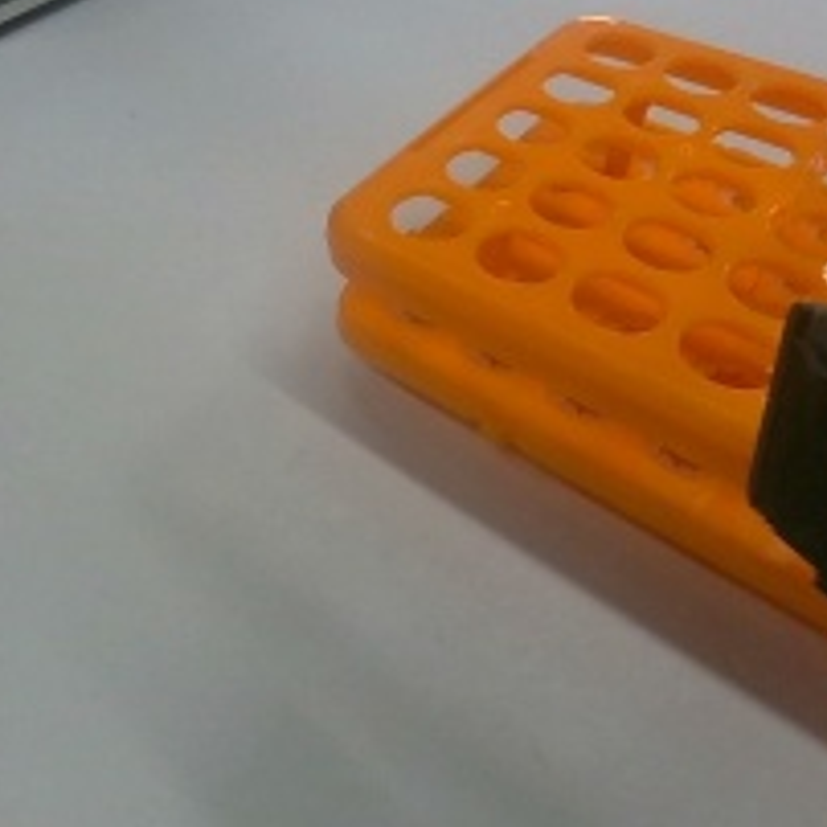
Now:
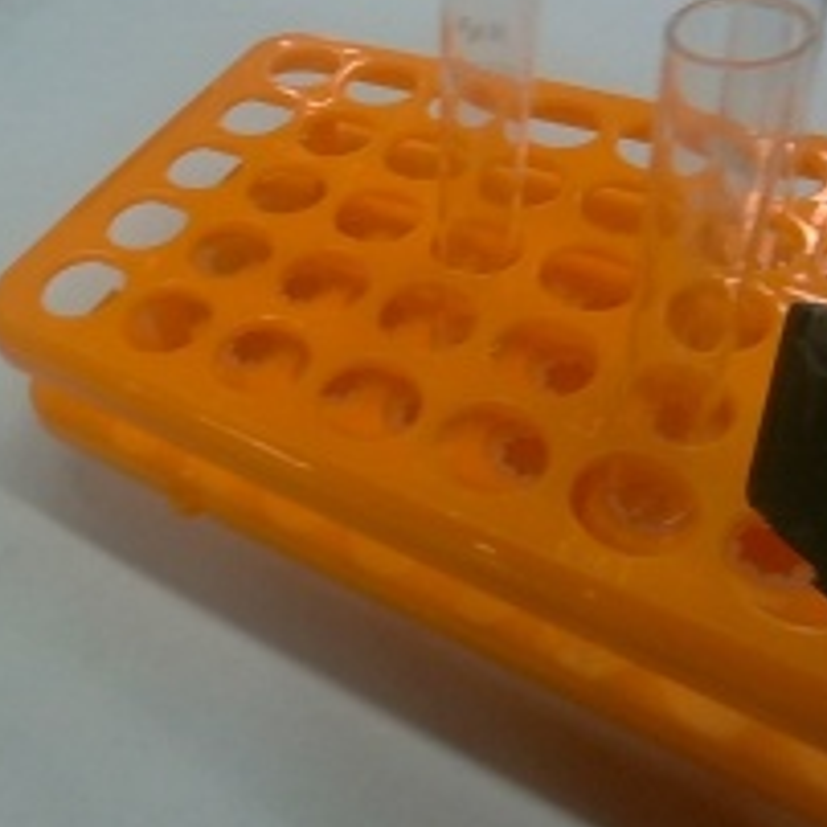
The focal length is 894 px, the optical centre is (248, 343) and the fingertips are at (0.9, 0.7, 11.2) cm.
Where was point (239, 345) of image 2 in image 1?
[589, 288]
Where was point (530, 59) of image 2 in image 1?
out of view
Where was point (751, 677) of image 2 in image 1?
out of view
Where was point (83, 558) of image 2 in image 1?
[374, 469]
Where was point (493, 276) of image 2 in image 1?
out of view
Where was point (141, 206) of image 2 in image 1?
[474, 153]
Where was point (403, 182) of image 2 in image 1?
[735, 165]
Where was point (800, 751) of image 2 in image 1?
out of view
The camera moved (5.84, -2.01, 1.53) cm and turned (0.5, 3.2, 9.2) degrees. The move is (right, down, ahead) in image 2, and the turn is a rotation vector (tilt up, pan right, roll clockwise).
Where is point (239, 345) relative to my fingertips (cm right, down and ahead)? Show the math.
In image 1: (589, 288)
Lens distortion: small
With the camera's turn undone = (589, 288) rotated by (-0.5, -3.2, -9.2) degrees = (521, 248)
Shift in x = 521 - 239 = 282 px
Pixels from centre = 521 - 248 = 273 px
Depth = (focal length * move right - pixels from centre * move ahead) / shift = (894 * 5.84 - 273 * 1.53) / 282 = (5220.96 - 417.69) / 282 = 4803.27 / 282 = 17.0 cm
Right of the camera = (x - centre x) * depth / focal length = (239 - 248) * 17.0 / 894 = -0.2 cm
Down from the camera = (y - centre y) * depth / focal length = (345 - 343) * 17.0 / 894 = 0.0 cm
Offset = (right, down, depth) - fingertips = (-0.2, 0.0, 17.0) - (0.9, 0.7, 11.2) = (-1.1, -0.7, 5.8) cm
Would closing now pinch that exact spot? no
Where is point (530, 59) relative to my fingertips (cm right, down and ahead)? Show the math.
In image 1: out of view, so can't triangulate
Depth: about 14.2 cm
Right of the camera = (x - centre x) * depth / focal length = (530 - 248) * 14.2 / 894 = 4.5 cm
Down from the camera = (y - centre y) * depth / focal length = (59 - 343) * 14.2 / 894 = -4.5 cm
Offset = (right, down, depth) - fingertips = (4.5, -4.5, 14.2) - (0.9, 0.7, 11.2) = (3.6, -5.2, 3.0) cm
Would closing now pinch that exact spot? no
